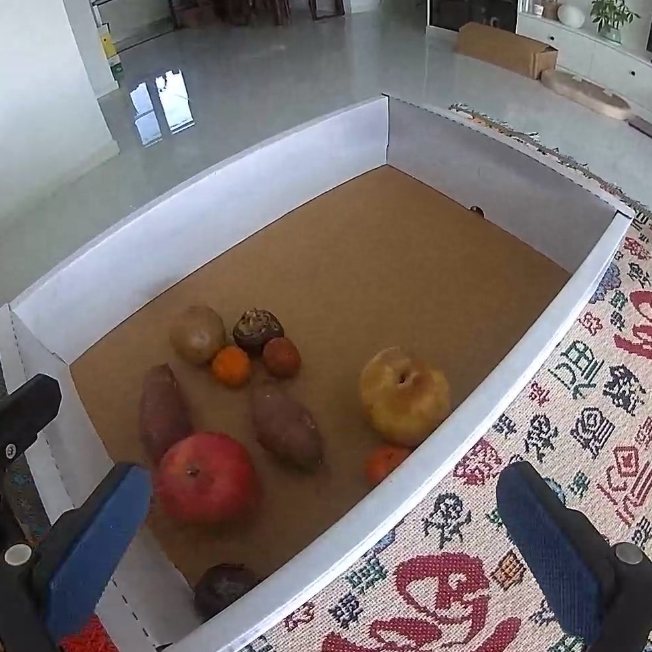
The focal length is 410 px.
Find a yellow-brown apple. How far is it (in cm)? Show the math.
Pixel: (405, 394)
Edges: (372, 426), (429, 366)
Size in pixels = √((429 − 372)² + (426 − 366)²) = 83 px
Real size ≈ 5.3 cm
Depth = focal length × real size ÷ size in pixels = 410 × 5.3 ÷ 83 = 26.2 cm
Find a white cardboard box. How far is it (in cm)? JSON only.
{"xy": [572, 222], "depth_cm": 32.6}
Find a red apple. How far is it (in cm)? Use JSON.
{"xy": [207, 482], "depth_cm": 23.0}
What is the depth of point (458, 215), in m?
0.419
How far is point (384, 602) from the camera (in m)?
0.230
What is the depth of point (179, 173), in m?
1.517
